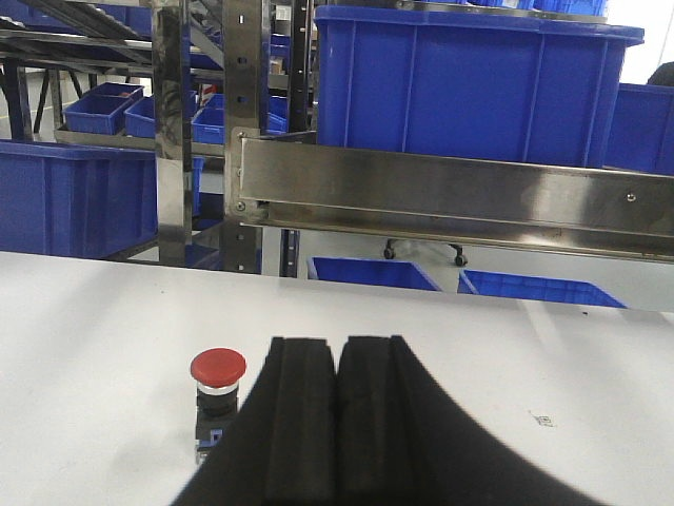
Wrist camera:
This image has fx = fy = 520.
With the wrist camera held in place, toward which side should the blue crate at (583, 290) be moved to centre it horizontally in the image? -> left
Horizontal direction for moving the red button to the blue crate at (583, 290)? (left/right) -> right
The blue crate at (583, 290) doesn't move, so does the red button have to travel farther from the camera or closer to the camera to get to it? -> farther
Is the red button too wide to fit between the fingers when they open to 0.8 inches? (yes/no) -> yes
